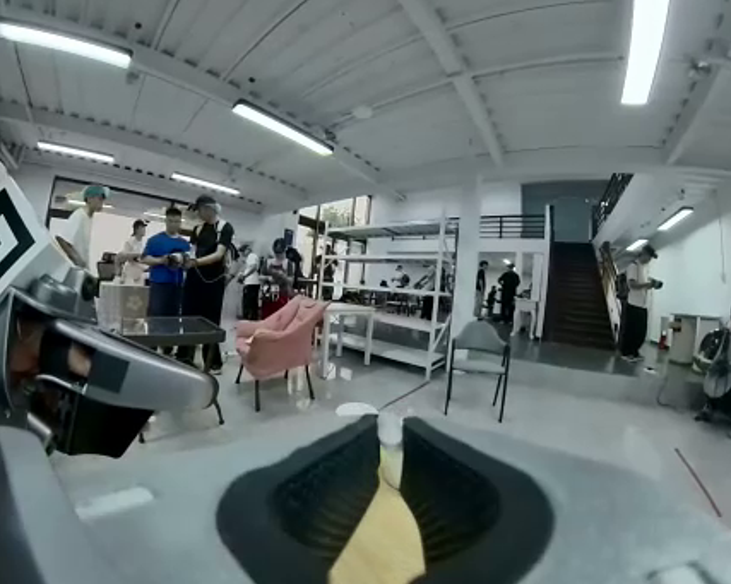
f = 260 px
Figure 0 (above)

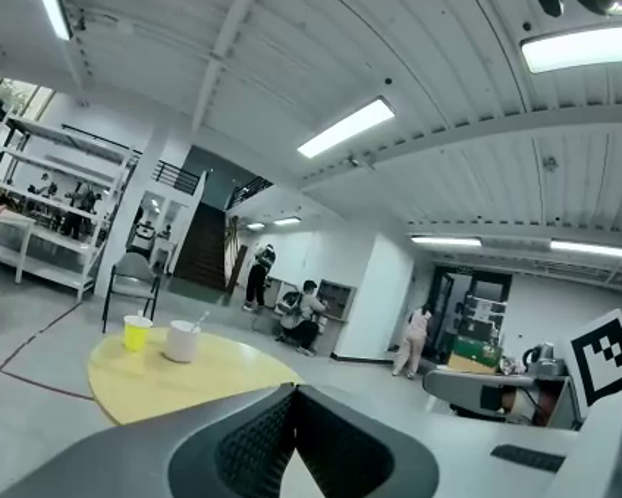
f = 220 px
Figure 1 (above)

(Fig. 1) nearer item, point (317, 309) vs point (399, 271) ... point (317, 309)
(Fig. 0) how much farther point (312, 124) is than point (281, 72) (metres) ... 0.9
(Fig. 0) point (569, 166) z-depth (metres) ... 2.5
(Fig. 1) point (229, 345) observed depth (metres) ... 0.8
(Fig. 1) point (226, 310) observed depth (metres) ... 3.7
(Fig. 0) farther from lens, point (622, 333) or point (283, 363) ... point (622, 333)
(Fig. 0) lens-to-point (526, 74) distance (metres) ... 1.6
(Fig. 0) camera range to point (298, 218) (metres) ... 6.0
